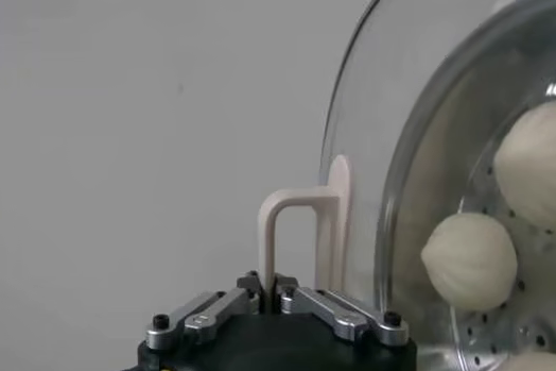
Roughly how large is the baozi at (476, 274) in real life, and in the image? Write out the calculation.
True size ≈ 7.7 cm
Opposite edges: (452, 215), (490, 308)
Size in pixels = √((490 - 452)² + (308 - 215)²) = 100 px
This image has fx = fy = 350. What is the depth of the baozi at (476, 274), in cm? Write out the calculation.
Depth = focal length × true size / size in pixels = 350 × 7.7 / 100 = 26.9 cm
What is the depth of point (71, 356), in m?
0.567
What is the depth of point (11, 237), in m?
0.546
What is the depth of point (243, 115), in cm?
51.4
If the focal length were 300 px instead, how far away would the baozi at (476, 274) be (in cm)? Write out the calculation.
Depth = focal length × true size / size in pixels = 300 × 7.7 / 100 = 23.1 cm
